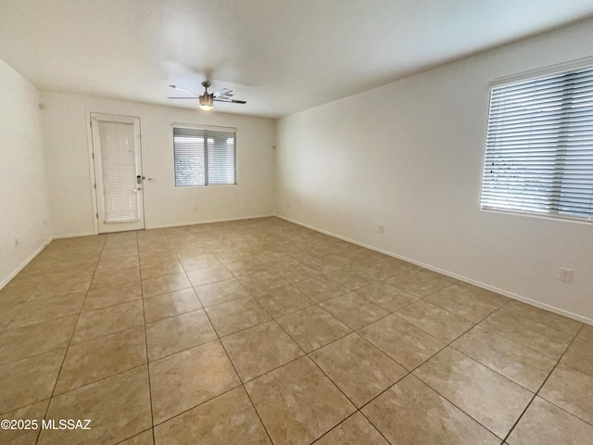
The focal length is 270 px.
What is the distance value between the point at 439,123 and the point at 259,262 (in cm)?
299

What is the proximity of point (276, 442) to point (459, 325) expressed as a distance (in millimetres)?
1868

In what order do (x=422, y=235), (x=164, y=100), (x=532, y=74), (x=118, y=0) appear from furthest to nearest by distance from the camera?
(x=164, y=100) > (x=422, y=235) > (x=532, y=74) > (x=118, y=0)

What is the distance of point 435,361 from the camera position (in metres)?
1.92

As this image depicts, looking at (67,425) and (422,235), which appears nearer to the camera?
(67,425)

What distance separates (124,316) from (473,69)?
4.43m

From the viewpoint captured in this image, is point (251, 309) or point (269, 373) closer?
point (269, 373)

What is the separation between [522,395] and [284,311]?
1.77m

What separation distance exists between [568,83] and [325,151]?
3.50 meters

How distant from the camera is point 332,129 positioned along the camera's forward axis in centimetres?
516

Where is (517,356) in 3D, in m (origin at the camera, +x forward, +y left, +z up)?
(2.00, -1.65, -1.00)

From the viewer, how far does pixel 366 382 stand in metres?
1.72

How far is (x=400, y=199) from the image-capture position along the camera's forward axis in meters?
4.00

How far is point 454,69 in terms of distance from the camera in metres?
3.20

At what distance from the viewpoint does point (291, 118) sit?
21.0 feet

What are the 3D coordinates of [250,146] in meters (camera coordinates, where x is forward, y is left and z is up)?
(6.80, 1.16, 1.92)

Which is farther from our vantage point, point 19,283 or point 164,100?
point 164,100

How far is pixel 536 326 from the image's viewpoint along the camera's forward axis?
2.38m

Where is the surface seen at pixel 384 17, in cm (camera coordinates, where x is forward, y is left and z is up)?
(230, -76, 176)

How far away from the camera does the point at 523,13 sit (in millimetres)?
2195

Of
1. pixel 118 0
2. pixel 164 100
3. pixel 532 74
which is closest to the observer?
pixel 118 0

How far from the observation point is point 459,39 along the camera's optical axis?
2.65 m

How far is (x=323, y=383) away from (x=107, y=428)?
1.20m
